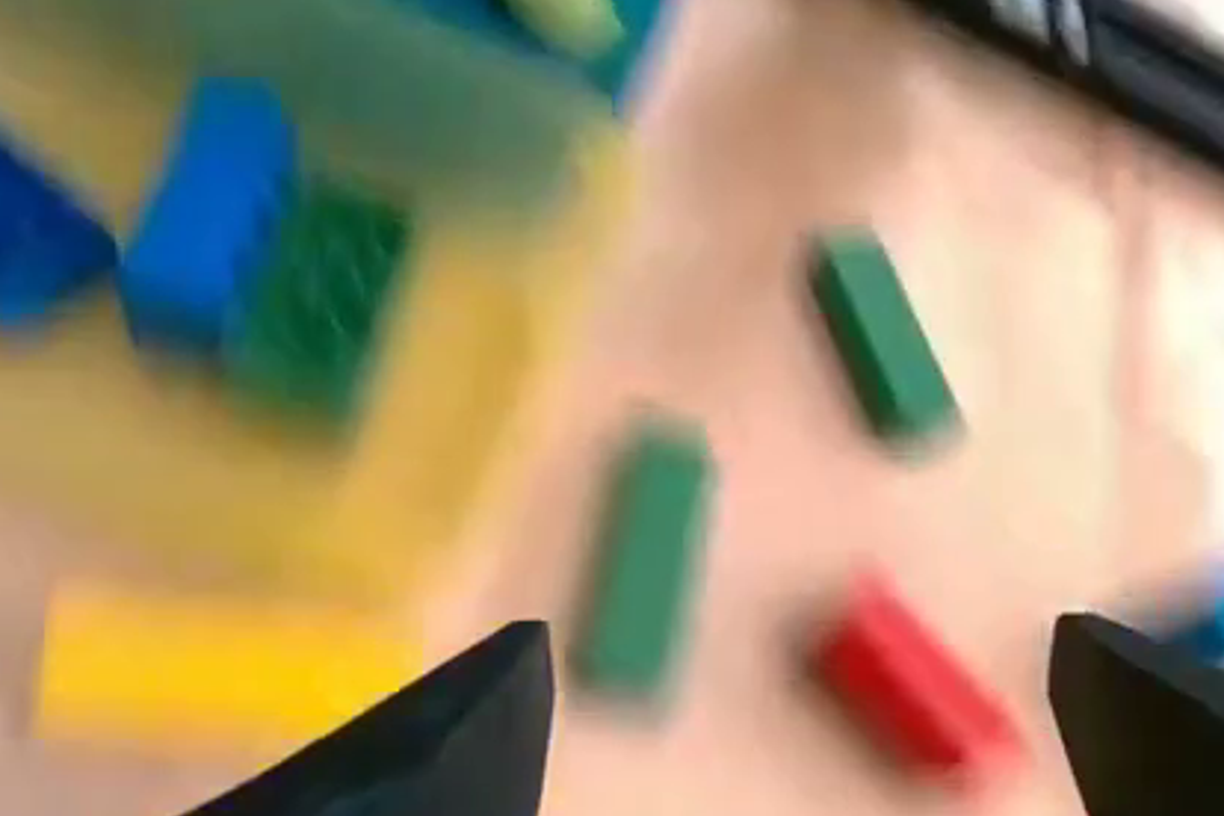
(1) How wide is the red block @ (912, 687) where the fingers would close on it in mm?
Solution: 28 mm
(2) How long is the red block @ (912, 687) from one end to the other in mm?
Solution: 53 mm
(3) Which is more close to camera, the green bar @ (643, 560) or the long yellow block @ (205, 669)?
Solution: The long yellow block
